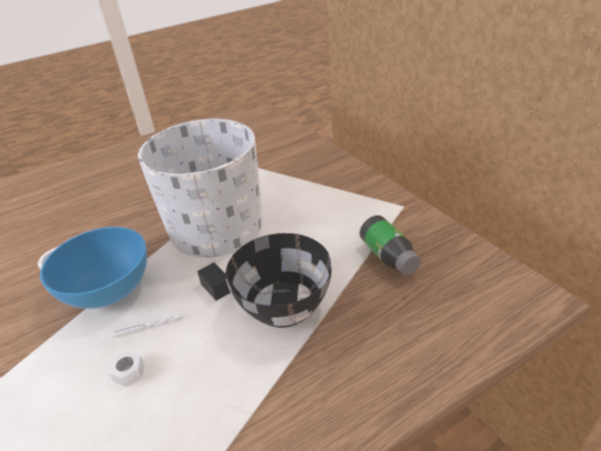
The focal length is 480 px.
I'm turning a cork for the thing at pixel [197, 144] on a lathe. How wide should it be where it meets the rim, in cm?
Approximately 15.4 cm.
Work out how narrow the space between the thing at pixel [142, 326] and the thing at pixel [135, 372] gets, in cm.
Approximately 4.1 cm.
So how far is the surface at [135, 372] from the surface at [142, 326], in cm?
Approximately 7.4 cm.
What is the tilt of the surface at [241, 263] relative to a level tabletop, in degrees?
Approximately 76 deg.
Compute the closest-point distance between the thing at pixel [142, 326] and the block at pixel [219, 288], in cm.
Approximately 4.6 cm.
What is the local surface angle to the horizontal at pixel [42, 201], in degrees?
Approximately 0 deg.
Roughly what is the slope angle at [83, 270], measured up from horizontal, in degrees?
Approximately 48 deg.
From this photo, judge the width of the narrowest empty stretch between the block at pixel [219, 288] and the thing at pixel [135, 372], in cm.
Approximately 11.7 cm.
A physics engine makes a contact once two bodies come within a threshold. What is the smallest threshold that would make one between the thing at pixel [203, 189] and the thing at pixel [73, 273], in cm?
Approximately 4.1 cm.
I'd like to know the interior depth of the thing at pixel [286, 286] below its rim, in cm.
Approximately 6.3 cm.
